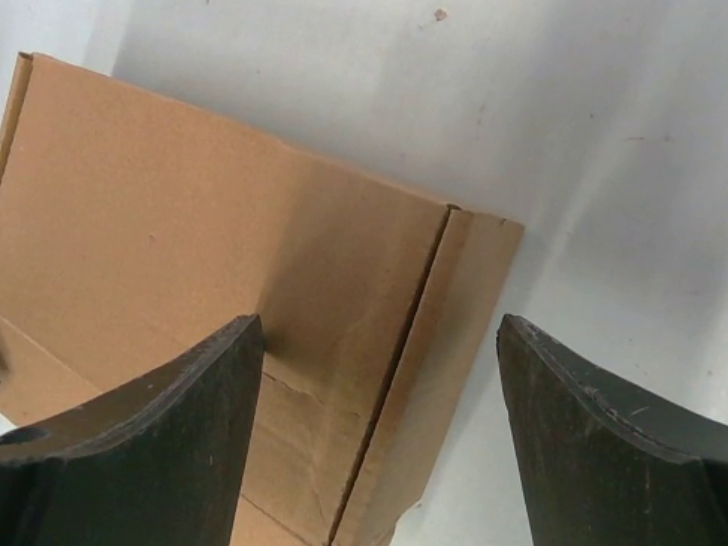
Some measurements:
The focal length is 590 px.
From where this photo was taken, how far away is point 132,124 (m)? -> About 0.190 metres
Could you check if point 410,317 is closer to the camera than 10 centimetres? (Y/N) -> N
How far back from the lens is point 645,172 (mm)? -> About 157 millimetres
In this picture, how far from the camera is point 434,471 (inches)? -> About 7.3 inches
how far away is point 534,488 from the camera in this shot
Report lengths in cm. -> About 11.5 centimetres
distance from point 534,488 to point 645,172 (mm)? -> About 92 millimetres
